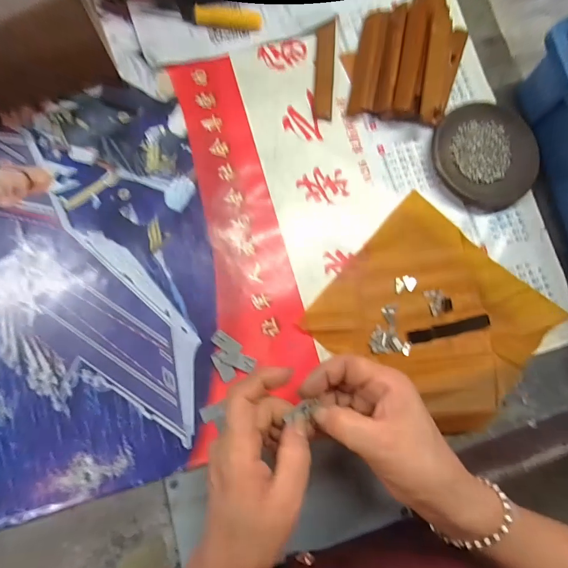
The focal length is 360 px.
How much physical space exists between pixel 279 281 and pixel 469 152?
245 mm

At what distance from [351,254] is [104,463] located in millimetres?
297

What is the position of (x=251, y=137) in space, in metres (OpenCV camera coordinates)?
(-0.034, -0.155, 0.378)

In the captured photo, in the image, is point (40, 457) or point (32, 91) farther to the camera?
point (32, 91)

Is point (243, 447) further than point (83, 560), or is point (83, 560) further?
point (83, 560)

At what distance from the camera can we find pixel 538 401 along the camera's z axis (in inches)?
14.03

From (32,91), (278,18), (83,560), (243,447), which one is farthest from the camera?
(278,18)

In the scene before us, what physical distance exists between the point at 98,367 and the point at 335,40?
421mm

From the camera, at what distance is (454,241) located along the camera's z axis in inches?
14.25

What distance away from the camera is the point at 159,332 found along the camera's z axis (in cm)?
33.8

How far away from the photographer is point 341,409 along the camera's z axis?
24.6cm

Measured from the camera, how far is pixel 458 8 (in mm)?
412

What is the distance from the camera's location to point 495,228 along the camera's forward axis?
1.262 feet

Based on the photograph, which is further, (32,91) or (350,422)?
(32,91)

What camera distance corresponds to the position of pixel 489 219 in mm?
386

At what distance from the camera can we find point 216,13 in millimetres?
387

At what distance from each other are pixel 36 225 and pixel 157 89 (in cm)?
18.4

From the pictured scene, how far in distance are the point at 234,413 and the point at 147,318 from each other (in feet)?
0.52

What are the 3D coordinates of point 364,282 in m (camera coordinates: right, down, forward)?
(0.080, -0.002, 0.358)

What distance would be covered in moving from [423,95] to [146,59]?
0.955 feet

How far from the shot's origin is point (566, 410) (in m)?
0.35

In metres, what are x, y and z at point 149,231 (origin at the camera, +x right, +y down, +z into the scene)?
(-0.132, -0.052, 0.351)

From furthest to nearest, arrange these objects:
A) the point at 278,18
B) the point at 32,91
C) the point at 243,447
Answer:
the point at 278,18
the point at 32,91
the point at 243,447
